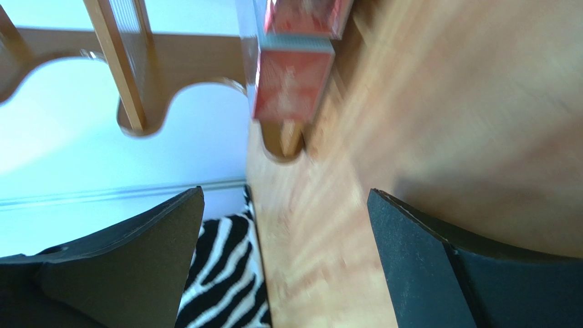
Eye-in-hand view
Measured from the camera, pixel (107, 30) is 19.1 centimetres away.
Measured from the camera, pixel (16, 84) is 27.7 centimetres away.
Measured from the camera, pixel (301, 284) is 36.5 centimetres away.
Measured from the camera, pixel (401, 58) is 13.7 centimetres away.
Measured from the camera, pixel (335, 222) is 23.6 centimetres away.
